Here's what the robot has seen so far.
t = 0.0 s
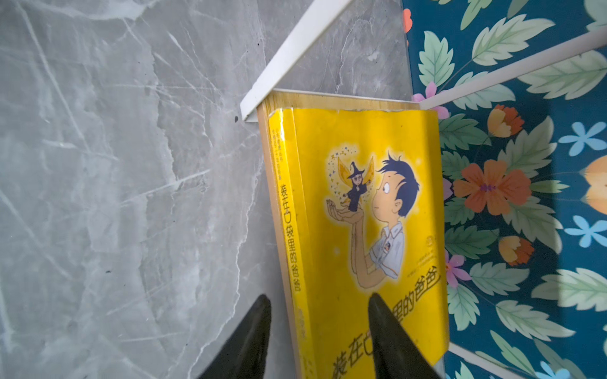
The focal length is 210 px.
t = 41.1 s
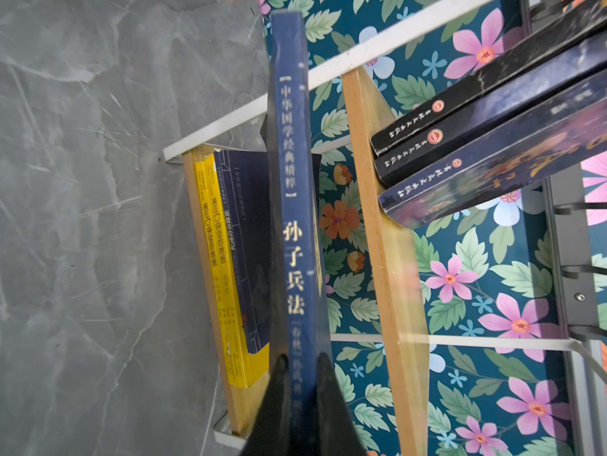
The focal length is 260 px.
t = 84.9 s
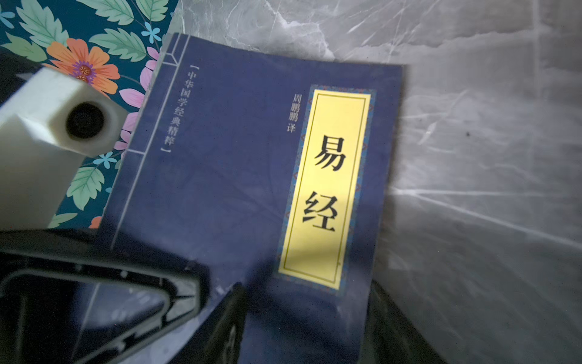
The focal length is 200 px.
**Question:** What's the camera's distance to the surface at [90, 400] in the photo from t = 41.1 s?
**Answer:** Depth: 19.1 cm.

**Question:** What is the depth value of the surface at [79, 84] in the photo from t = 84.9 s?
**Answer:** Roughly 8.7 cm from the viewpoint.

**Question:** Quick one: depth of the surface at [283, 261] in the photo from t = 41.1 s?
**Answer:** Around 8.1 cm.

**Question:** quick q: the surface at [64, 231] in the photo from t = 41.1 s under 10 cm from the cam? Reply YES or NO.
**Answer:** NO.

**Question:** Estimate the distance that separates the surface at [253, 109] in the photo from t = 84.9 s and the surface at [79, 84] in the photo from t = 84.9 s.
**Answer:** Approximately 7.3 cm.

